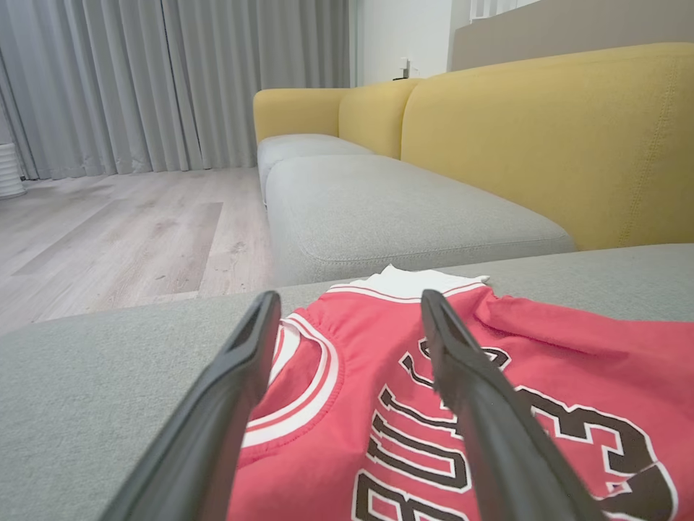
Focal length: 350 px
Question: How far away from the viewer does the yellow backrest near <581, 137> sit (inches)? No need to be exact. Spell it out.
Answer: twenty-eight inches

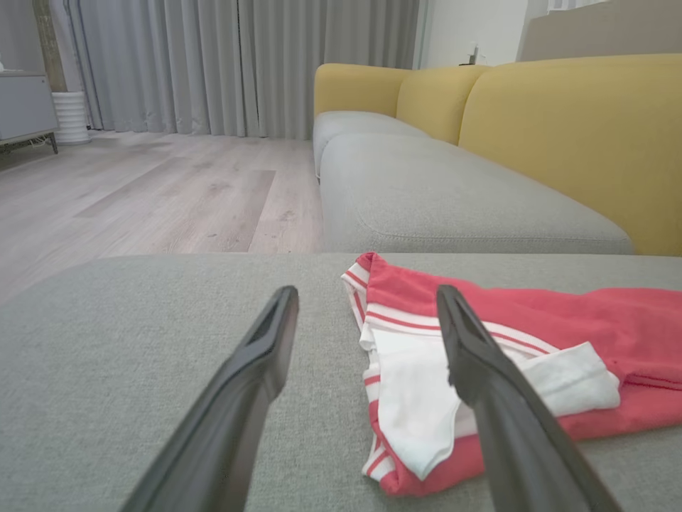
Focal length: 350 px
Question: How far away from the viewer does the yellow sofa backrest near <623, 143> sit (inches)? No need to be exact. Spell it out.
Answer: twenty-seven inches

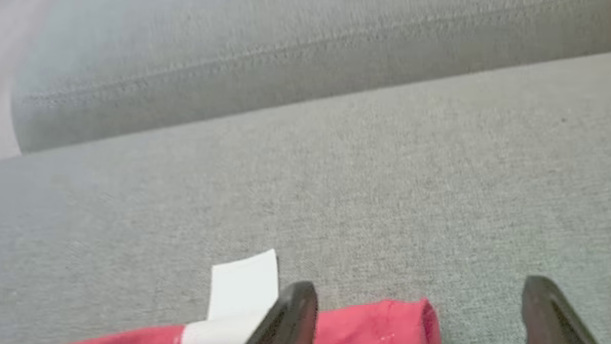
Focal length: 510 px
Question: How far away from the viewer does point <440, 0> sit (inches)? No need to be exact. Spell it out.
Answer: sixteen inches

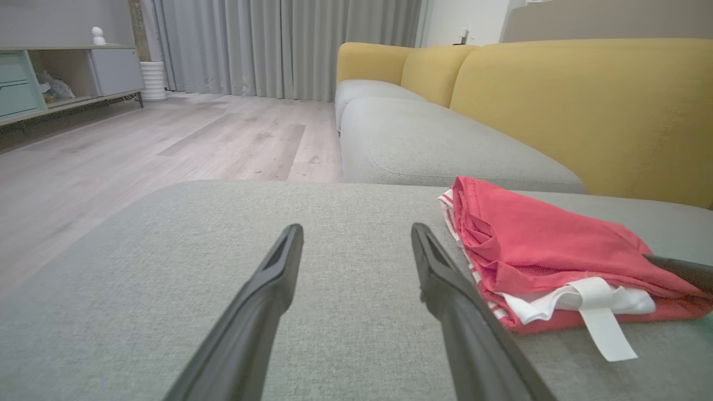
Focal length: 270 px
Question: How far away from the viewer does the garment near <546, 245> sit (inches)? No need to be exact. Spell it out.
Answer: nine inches

